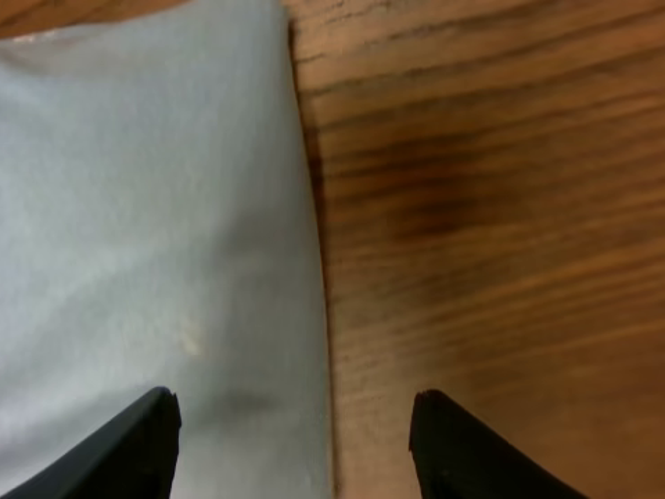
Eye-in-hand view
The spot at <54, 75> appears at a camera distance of 12 cm.
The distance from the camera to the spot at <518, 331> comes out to 14 cm.
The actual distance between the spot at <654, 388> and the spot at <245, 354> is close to 12 cm.
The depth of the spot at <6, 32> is 12 cm.
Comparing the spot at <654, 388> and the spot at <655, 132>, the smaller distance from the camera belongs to the spot at <655, 132>.
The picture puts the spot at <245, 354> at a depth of 15 cm.
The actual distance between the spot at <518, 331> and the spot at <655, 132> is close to 6 cm.
